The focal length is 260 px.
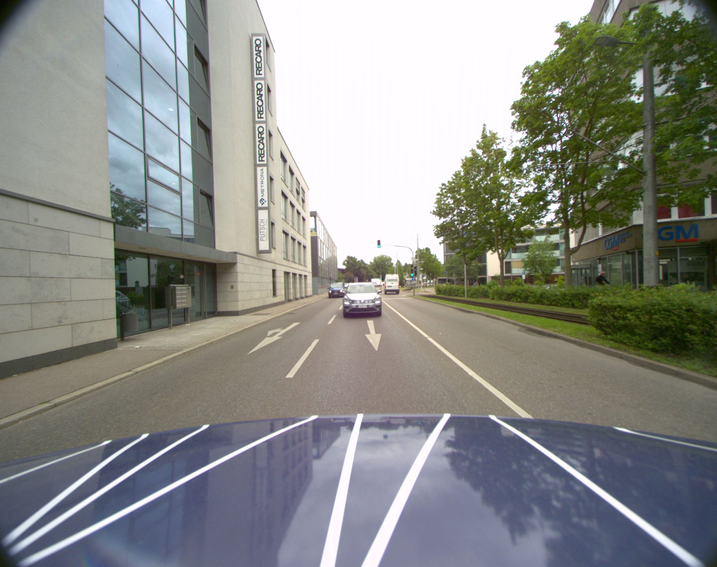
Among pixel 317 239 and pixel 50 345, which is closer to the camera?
pixel 50 345

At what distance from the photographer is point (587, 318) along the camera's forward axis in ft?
21.2

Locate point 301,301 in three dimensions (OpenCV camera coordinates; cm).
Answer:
(-571, 178, 2586)

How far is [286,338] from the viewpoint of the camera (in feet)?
27.0

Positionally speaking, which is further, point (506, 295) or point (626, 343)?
point (506, 295)

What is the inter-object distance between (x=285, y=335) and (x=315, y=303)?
15.3 meters

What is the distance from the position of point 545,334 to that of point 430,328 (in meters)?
3.53

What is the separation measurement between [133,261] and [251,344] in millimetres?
4865

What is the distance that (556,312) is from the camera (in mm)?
12948

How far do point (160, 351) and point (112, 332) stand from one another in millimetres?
1195

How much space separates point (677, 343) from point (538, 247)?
4266 cm

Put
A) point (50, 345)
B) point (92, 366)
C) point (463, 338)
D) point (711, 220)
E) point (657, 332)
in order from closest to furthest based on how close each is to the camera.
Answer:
point (657, 332) < point (50, 345) < point (92, 366) < point (463, 338) < point (711, 220)

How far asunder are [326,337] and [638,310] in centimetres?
735

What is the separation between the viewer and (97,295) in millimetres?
6210

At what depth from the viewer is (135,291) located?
28.1 ft

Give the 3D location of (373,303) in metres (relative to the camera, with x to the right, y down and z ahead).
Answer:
(0.72, 0.98, 12.42)

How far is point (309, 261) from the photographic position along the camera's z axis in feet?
108

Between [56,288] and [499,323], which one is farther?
[499,323]

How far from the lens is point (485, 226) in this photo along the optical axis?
2154cm

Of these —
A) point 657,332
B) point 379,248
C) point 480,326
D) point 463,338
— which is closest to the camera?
point 657,332

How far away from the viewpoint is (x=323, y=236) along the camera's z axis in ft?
153

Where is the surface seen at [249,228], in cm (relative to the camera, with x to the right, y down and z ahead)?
(-637, -320, 1510)

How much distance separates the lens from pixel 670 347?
4.88m
